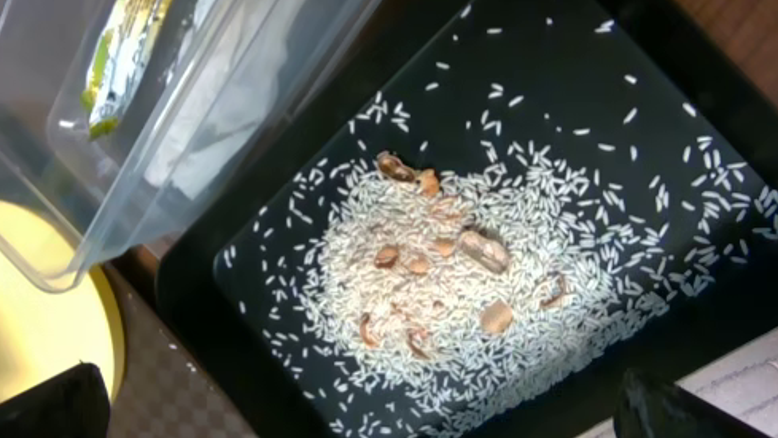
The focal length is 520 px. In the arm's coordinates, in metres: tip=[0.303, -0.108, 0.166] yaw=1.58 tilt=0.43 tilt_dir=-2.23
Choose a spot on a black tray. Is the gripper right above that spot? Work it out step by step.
Black tray: pixel (767, 290)
Going straight down, the gripper lands at: (475, 240)
Gap right in the picture ≈ 0.118 m
Gap up in the picture ≈ -0.010 m
Picture right, in the arm's axes = (cos(yaw), sin(yaw)) = (cos(1.58), sin(1.58)) = (-0.009, 1.000)
Picture up, in the arm's axes = (-sin(yaw), cos(yaw)) = (-1.000, -0.009)
Move = gap right * picture right + gap up * picture up = 0.118 * (-0.009, 1.000) + (-0.010) * (-1.000, -0.009) = (0.009, 0.118) m
Goal = tip + move = (0.303, -0.108) + (0.009, 0.118) = (0.312, 0.010) m
Distance to move = sqrt(0.009^2 + 0.118^2) = 0.118 m
Lined up (within 0.02 m)? 0.118 >= 0.02, so no
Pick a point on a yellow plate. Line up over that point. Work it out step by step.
Yellow plate: pixel (15, 333)
Going straight down, the gripper lands at: (475, 240)
Gap right in the picture ≈ -0.329 m
Gap up in the picture ≈ -0.096 m
Picture right, in the arm's axes = (cos(yaw), sin(yaw)) = (cos(1.58), sin(1.58)) = (-0.009, 1.000)
Picture up, in the arm's axes = (-sin(yaw), cos(yaw)) = (-1.000, -0.009)
Move = gap right * picture right + gap up * picture up = -0.329 * (-0.009, 1.000) + (-0.096) * (-1.000, -0.009) = (0.099, -0.328) m
Goal = tip + move = (0.303, -0.108) + (0.099, -0.328) = (0.402, -0.436) m
Distance to move = sqrt(0.099^2 + (-0.328)^2) = 0.343 m
Lined up before moving (within 0.02 m)? 0.343 >= 0.02, so no
